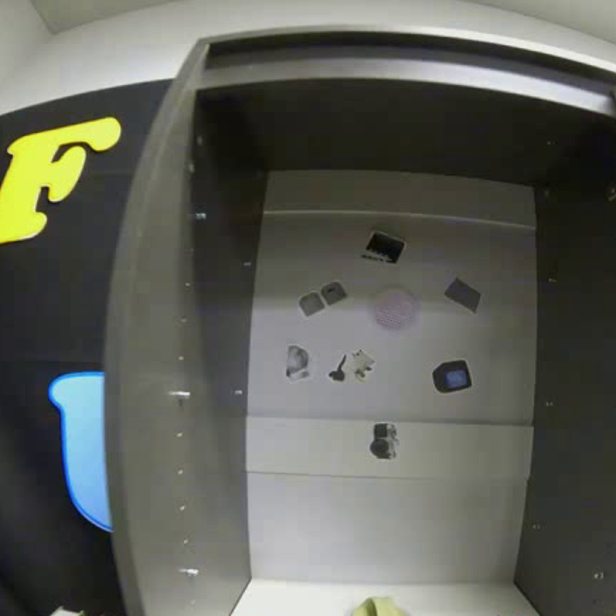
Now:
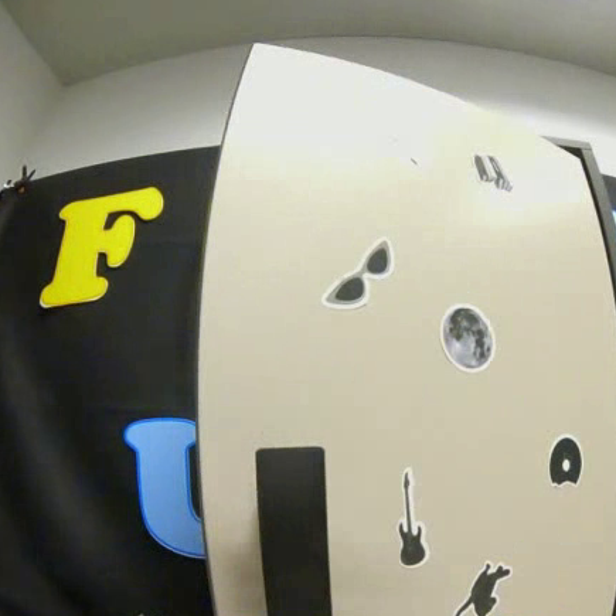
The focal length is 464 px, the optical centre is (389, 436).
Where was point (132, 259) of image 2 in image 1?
[76, 193]
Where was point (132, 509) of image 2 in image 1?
[56, 475]
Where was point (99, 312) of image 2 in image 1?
[36, 251]
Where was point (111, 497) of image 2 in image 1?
[34, 461]
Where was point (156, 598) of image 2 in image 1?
[77, 576]
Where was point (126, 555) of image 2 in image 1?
[49, 527]
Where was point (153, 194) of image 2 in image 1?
[110, 125]
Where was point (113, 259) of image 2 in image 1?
[56, 193]
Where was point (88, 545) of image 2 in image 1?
[11, 518]
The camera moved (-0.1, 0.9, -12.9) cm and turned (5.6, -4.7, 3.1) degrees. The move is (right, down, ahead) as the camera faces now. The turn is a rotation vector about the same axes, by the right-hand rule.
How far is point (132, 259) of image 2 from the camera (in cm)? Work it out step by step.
Match in image 1: (76, 193)
Lens distortion: too large to triangulate
Depth by eye: about 80.1 cm
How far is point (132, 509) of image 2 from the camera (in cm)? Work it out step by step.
Match in image 1: (56, 475)
Lens distortion: too large to triangulate
Depth by eye: about 79.8 cm
